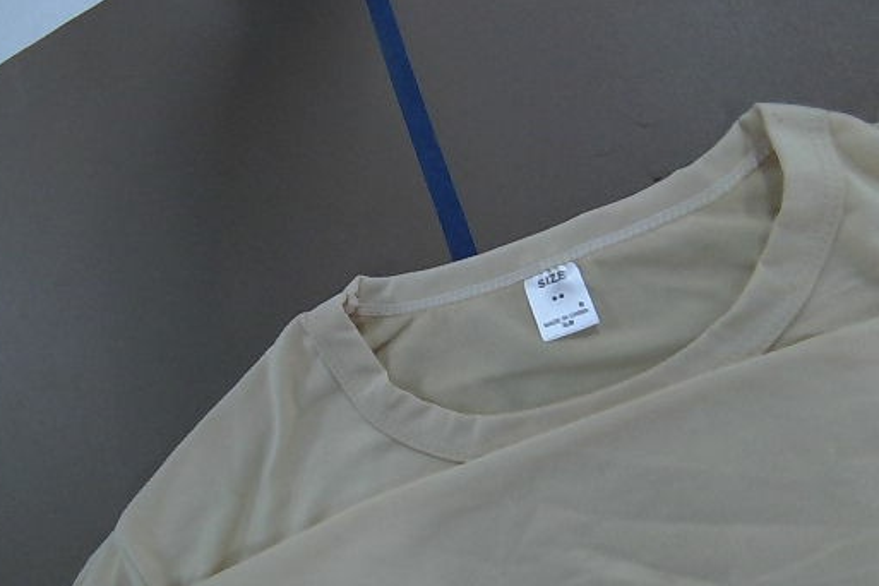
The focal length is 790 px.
(1) How wide must the gripper open to fit around the white label? Tell me briefly.
Solution: Something like 0.8 inches.
(2) Tell me the distance from the viewpoint to the fabric. Answer in a sentence.
Solution: The fabric sits about 11.3 inches away.
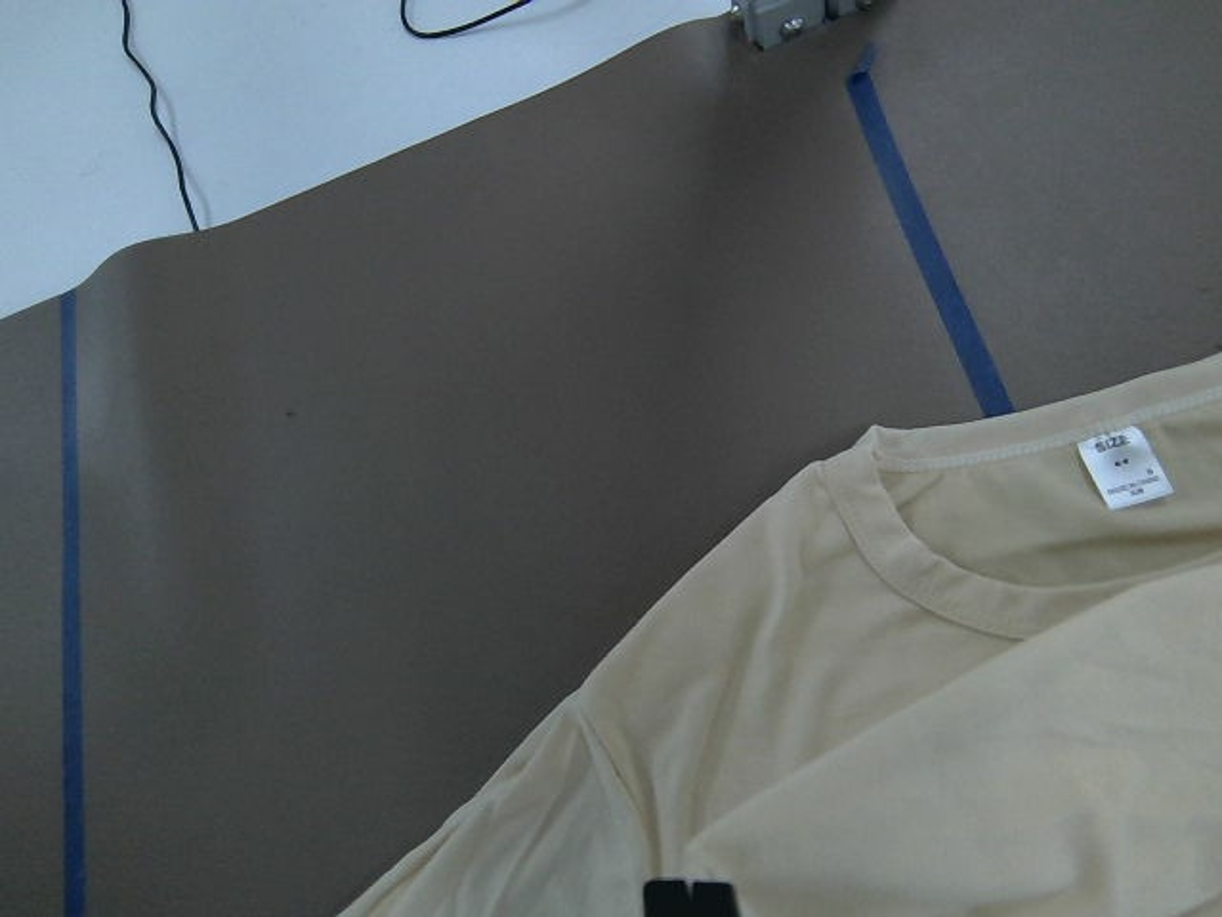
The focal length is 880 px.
(3) Tell me the distance from the viewpoint to the fabric. Answer in a sentence.
Solution: The fabric sits about 11.4 inches away.
